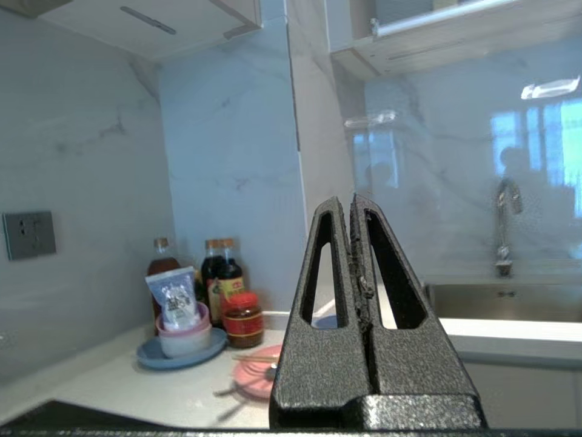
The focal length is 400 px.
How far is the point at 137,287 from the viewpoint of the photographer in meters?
1.02

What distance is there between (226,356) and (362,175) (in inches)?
30.19

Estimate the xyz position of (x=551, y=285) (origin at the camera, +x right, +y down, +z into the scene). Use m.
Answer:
(0.811, 0.208, 1.172)

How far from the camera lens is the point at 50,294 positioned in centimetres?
82.6

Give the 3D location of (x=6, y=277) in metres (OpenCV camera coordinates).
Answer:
(-0.532, 0.110, 0.757)

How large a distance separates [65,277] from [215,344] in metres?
0.35

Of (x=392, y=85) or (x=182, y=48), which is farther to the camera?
(x=392, y=85)

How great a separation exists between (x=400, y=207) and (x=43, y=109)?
3.727 ft

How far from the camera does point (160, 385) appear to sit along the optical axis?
76.1cm

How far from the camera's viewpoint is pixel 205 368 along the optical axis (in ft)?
2.68

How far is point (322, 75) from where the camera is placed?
1.09m

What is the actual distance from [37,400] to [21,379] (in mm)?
55

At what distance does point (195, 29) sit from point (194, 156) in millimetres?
313

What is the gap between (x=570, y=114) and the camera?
1178mm

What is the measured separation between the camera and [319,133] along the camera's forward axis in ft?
3.43

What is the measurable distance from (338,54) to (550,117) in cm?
70.3

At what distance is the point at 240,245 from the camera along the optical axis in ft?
3.46

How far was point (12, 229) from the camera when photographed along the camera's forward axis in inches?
30.12

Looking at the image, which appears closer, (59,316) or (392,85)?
(59,316)

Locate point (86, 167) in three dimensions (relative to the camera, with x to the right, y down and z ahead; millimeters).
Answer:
(-462, -116, 913)
